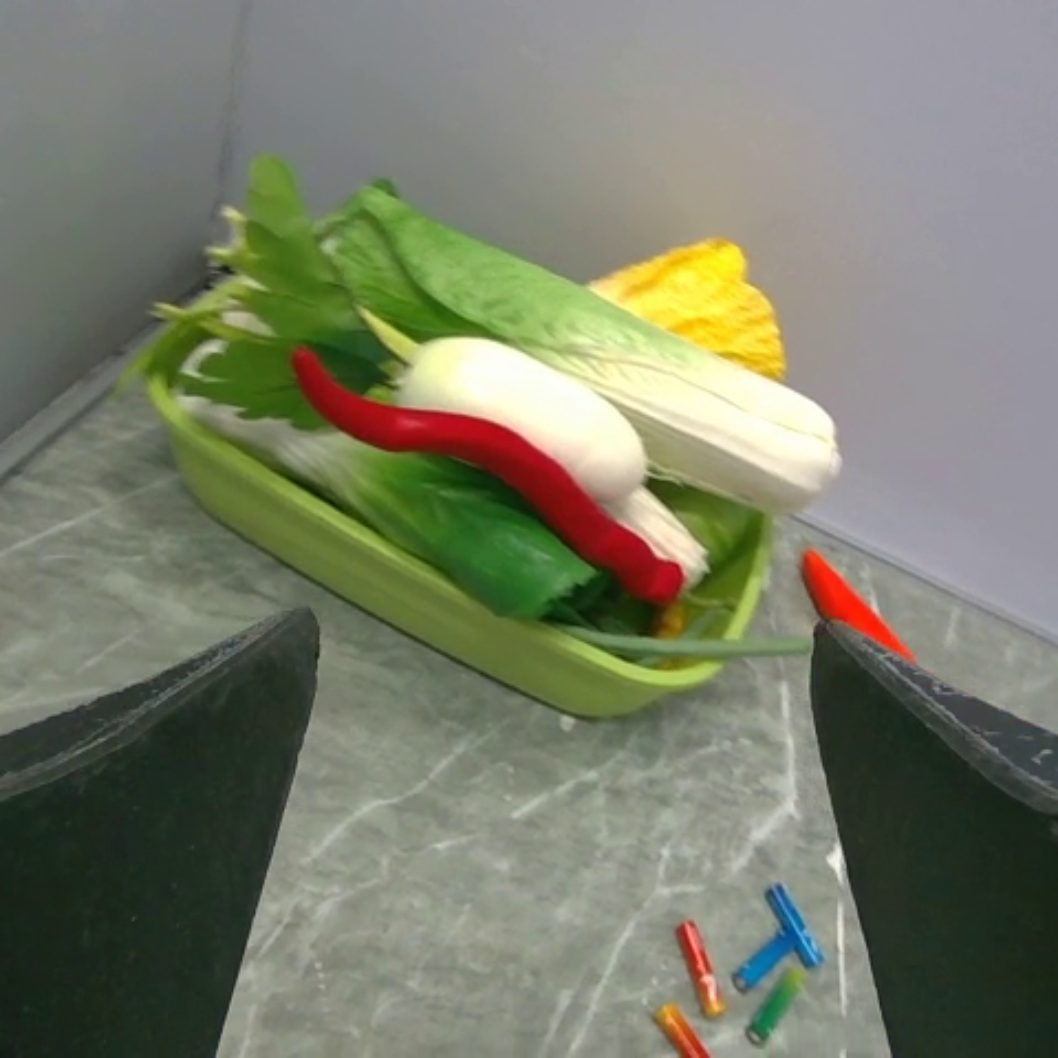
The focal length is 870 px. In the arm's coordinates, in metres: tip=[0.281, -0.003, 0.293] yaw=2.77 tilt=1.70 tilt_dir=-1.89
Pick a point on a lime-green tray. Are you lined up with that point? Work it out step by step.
Lime-green tray: pixel (583, 682)
Going straight down, the gripper lands: below the picture
Gap right in the picture ≈ 0.097 m
Gap up in the picture ≈ 0.181 m
Picture right, in the arm's axes = (cos(yaw), sin(yaw)) = (cos(2.77), sin(2.77)) = (-0.932, 0.363)
Picture up, in the arm's axes = (-sin(yaw), cos(yaw)) = (-0.363, -0.932)
Move = gap right · picture right + gap up · picture up = 0.097 · (-0.932, 0.363) + 0.181 · (-0.363, -0.932) = (-0.156, -0.133) m
Goal = tip + move = (0.281, -0.003) + (-0.156, -0.133) = (0.125, -0.136) m
Length of the move = √((-0.156)² + (-0.133)²) = 0.205 m
Lined up (within 0.02 m)? 0.205 ≥ 0.02, so no
